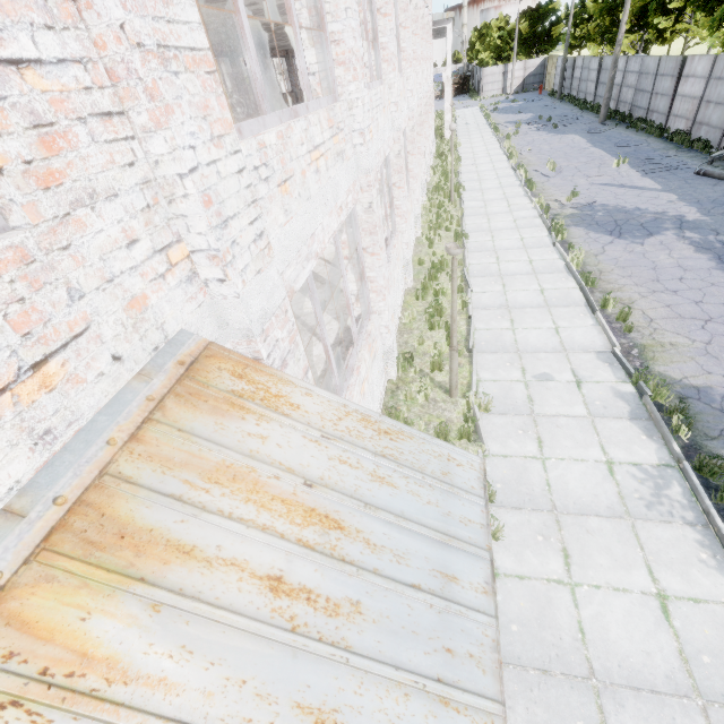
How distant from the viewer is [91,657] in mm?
1061

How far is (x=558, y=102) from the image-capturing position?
132 feet

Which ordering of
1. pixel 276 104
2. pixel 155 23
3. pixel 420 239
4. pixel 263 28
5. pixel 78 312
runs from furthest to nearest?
1. pixel 276 104
2. pixel 263 28
3. pixel 420 239
4. pixel 155 23
5. pixel 78 312

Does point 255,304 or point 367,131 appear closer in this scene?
point 255,304

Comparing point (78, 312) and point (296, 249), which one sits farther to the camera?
point (296, 249)

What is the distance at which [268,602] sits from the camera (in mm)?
1316

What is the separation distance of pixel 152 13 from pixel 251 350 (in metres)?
1.70

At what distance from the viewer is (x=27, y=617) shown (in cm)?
107

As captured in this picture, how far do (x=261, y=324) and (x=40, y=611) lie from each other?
1739 millimetres

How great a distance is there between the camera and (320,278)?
34.8 feet

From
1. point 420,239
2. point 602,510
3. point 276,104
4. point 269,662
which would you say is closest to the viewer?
point 269,662

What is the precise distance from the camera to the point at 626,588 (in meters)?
4.67

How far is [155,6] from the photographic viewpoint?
1584 mm

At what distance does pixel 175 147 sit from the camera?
1.72 meters

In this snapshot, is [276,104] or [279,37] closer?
[279,37]

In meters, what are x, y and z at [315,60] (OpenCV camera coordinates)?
(-0.65, -4.16, 5.00)

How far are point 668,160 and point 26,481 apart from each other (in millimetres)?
25963

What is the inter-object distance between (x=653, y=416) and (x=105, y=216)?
27.1ft

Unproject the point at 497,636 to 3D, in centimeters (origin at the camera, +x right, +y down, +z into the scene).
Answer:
(58, 117, 155)

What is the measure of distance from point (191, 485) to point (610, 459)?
6.81 meters

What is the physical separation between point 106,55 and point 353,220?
489cm

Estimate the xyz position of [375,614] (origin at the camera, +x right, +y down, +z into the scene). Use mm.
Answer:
(51, 994, 1423)

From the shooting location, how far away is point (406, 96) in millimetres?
12164
